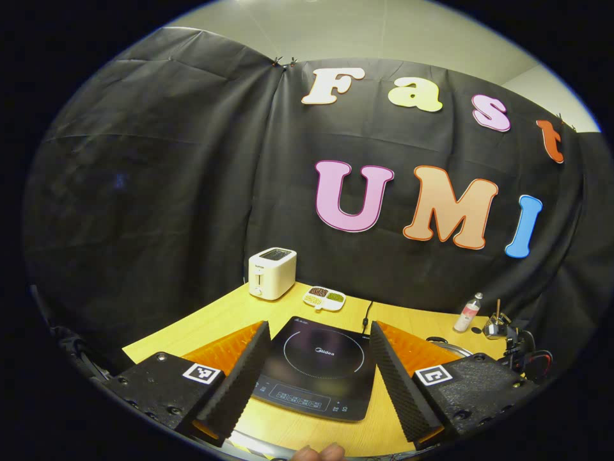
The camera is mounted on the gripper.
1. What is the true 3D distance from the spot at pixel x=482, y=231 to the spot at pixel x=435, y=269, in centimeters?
25.6
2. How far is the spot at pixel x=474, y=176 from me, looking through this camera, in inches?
21.2
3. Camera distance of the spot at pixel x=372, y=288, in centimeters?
77.2
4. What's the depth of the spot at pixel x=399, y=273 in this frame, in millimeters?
721
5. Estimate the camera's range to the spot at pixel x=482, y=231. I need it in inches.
22.1
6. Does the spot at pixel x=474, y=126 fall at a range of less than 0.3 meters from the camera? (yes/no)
no
